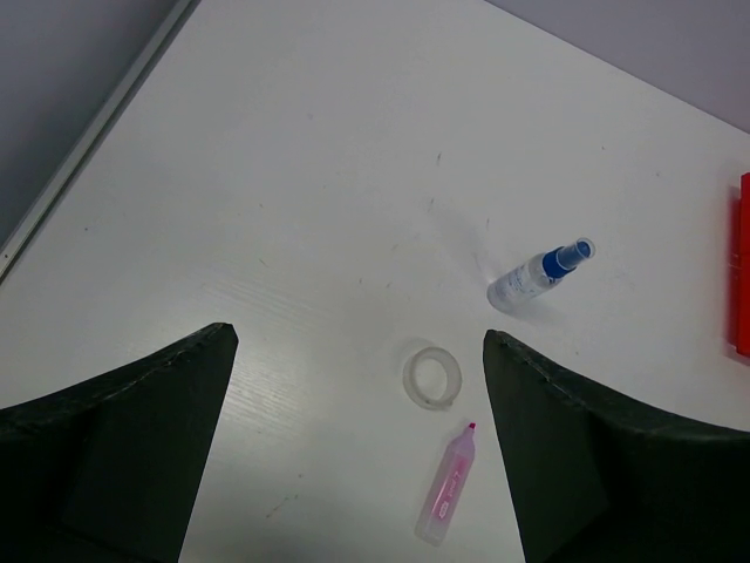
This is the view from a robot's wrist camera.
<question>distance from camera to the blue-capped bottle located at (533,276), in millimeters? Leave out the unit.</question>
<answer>385</answer>
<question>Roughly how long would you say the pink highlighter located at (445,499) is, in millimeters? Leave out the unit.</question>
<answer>104</answer>
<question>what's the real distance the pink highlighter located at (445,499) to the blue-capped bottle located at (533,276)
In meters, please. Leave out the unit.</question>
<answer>0.201</answer>
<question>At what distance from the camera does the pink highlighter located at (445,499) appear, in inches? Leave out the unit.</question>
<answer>15.2</answer>
